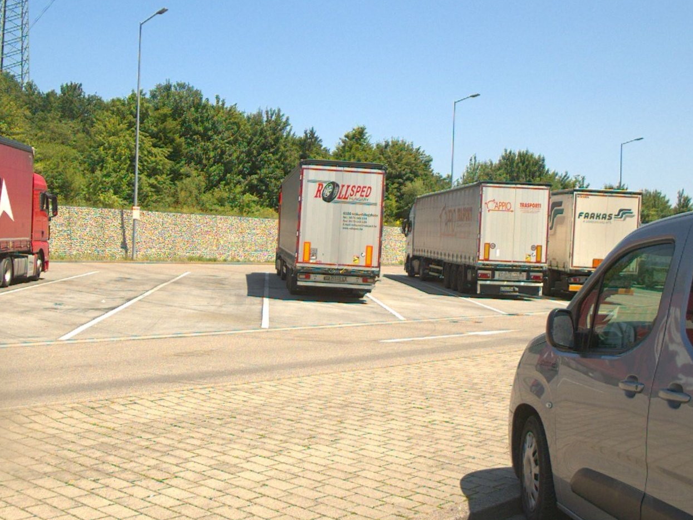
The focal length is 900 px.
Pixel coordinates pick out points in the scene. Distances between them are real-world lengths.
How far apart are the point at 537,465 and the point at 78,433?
11.2 ft

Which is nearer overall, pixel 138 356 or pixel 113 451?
pixel 113 451

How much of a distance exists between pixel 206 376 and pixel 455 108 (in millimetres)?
61179

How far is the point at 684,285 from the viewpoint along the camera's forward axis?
3.81m

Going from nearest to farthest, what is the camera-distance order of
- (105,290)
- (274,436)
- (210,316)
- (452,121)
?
1. (274,436)
2. (210,316)
3. (105,290)
4. (452,121)

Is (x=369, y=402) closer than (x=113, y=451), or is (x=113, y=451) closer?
(x=113, y=451)

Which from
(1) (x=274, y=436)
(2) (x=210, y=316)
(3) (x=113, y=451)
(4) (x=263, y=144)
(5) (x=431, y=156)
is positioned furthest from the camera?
(5) (x=431, y=156)

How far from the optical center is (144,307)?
71.4 feet

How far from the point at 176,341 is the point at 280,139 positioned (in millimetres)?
46737

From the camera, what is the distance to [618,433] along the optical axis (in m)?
4.26

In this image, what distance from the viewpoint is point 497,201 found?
107ft

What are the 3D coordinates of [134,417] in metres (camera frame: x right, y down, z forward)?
(-1.77, 1.25, 7.38)

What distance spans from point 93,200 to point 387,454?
45.1m

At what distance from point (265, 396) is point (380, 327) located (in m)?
11.1

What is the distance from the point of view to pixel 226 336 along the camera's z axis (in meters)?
16.6

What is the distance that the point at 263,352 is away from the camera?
545 inches

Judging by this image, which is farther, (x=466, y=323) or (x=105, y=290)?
(x=105, y=290)

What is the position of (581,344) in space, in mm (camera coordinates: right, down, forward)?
(1196, 411, 4668)

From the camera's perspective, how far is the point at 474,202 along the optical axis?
33.2 m

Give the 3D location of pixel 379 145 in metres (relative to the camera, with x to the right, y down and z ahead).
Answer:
(2.72, -9.00, 74.31)

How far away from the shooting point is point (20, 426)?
686 centimetres

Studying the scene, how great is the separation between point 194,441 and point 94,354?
270 inches

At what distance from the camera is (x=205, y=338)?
16085mm
